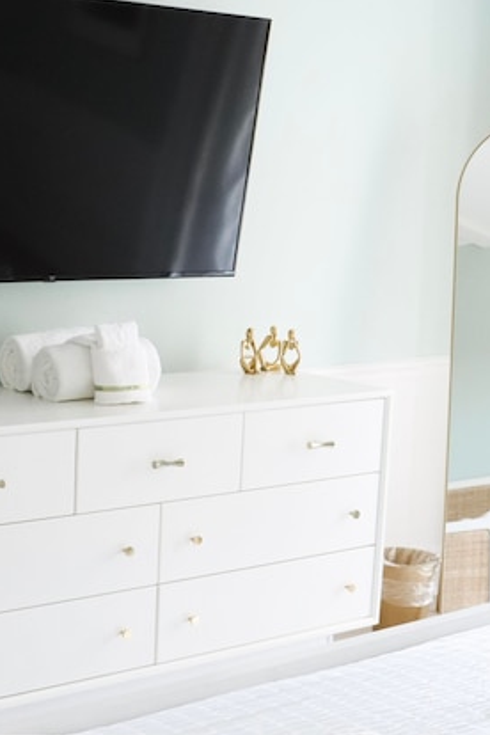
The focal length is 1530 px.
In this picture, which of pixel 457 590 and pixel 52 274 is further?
pixel 457 590

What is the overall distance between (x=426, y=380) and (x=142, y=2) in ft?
5.32

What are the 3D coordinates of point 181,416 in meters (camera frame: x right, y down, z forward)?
(-0.15, 0.12, 3.66)

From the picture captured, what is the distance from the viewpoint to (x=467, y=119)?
4.98 metres

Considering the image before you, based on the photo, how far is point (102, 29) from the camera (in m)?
3.79

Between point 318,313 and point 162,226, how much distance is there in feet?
2.51

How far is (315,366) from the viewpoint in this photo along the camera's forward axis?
4643mm

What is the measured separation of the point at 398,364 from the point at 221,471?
1277 mm

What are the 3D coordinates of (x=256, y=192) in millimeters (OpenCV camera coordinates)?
(32, -497, 4398)

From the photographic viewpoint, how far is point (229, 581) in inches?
151

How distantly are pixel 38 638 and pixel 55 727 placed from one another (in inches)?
52.0

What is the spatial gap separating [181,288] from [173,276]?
170 millimetres

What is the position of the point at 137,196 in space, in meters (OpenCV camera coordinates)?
(-0.28, -0.44, 3.97)

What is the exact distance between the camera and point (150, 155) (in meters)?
3.96

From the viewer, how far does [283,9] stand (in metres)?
4.41

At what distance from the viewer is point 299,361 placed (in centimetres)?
428

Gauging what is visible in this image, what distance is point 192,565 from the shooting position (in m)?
3.74

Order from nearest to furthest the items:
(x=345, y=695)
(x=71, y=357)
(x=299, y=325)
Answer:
1. (x=345, y=695)
2. (x=71, y=357)
3. (x=299, y=325)

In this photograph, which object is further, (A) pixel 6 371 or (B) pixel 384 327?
(B) pixel 384 327

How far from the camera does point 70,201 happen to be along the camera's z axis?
3830 mm

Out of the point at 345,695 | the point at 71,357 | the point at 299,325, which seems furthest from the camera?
the point at 299,325

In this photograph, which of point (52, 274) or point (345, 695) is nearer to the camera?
point (345, 695)

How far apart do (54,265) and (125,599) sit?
33.9 inches
